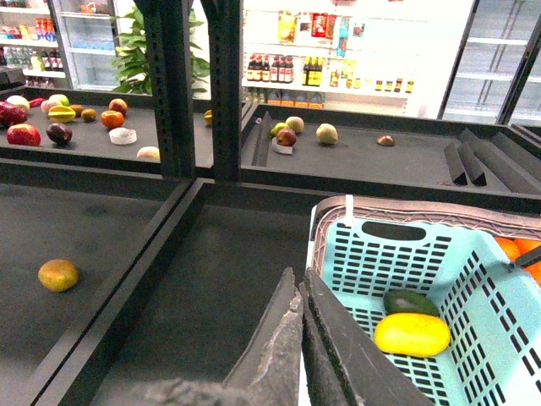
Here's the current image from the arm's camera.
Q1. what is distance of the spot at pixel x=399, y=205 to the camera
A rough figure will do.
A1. Around 36 cm

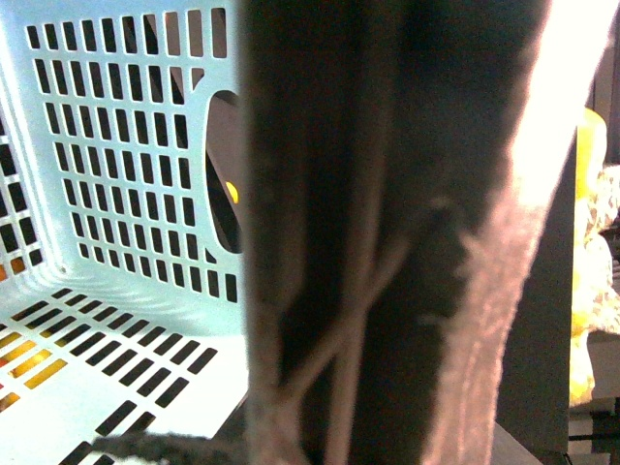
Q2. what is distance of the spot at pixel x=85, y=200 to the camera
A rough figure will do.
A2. Around 30 cm

